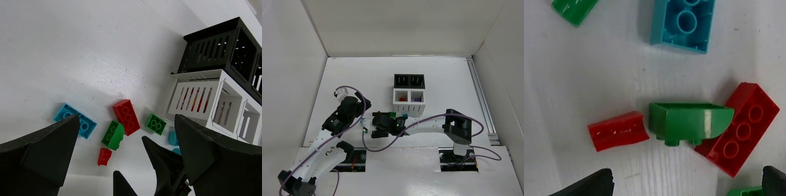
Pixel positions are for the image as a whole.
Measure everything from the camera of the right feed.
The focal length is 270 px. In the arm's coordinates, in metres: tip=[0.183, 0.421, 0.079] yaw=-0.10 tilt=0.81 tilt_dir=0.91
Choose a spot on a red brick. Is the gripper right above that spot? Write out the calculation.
Red brick: at (740, 136)
Spot straight below the gripper: (654, 152)
Error right in the picture ≈ 0.059 m
Error up in the picture ≈ 0.009 m
Picture right, in the arm's axes = (cos(yaw), sin(yaw)) = (cos(-0.10), sin(-0.10)) = (0.995, -0.100)
Picture up, in the arm's axes = (-sin(yaw), cos(yaw)) = (0.100, 0.995)
Move = error right * picture right + error up * picture up = 0.059 * (0.995, -0.100) + 0.009 * (0.100, 0.995) = (0.060, 0.003) m
Goal = tip + move = (0.183, 0.421) + (0.060, 0.003) = (0.243, 0.424) m
Length of the move = sqrt(0.060^2 + 0.003^2) = 0.060 m
Lined up (within 0.02 m)? 0.060 >= 0.02, so no
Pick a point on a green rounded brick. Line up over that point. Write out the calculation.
Green rounded brick: at (688, 122)
Spot straight below the gripper: (654, 152)
Error right in the picture ≈ 0.011 m
Error up in the picture ≈ 0.025 m
Picture right, in the arm's axes = (cos(yaw), sin(yaw)) = (cos(-0.10), sin(-0.10)) = (0.995, -0.100)
Picture up, in the arm's axes = (-sin(yaw), cos(yaw)) = (0.100, 0.995)
Move = error right * picture right + error up * picture up = 0.011 * (0.995, -0.100) + 0.025 * (0.100, 0.995) = (0.013, 0.024) m
Goal = tip + move = (0.183, 0.421) + (0.013, 0.024) = (0.196, 0.445) m
Length of the move = sqrt(0.013^2 + 0.024^2) = 0.027 m
Already lined up (within 0.02 m)? 0.027 >= 0.02, so no
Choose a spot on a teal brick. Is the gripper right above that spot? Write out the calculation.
Teal brick: at (685, 8)
Spot straight below the gripper: (654, 152)
Error right in the picture ≈ 0.015 m
Error up in the picture ≈ 0.092 m
Picture right, in the arm's axes = (cos(yaw), sin(yaw)) = (cos(-0.10), sin(-0.10)) = (0.995, -0.100)
Picture up, in the arm's axes = (-sin(yaw), cos(yaw)) = (0.100, 0.995)
Move = error right * picture right + error up * picture up = 0.015 * (0.995, -0.100) + 0.092 * (0.100, 0.995) = (0.024, 0.090) m
Goal = tip + move = (0.183, 0.421) + (0.024, 0.090) = (0.207, 0.511) m
Length of the move = sqrt(0.024^2 + 0.090^2) = 0.093 m
Lined up (within 0.02 m)? 0.093 >= 0.02, so no
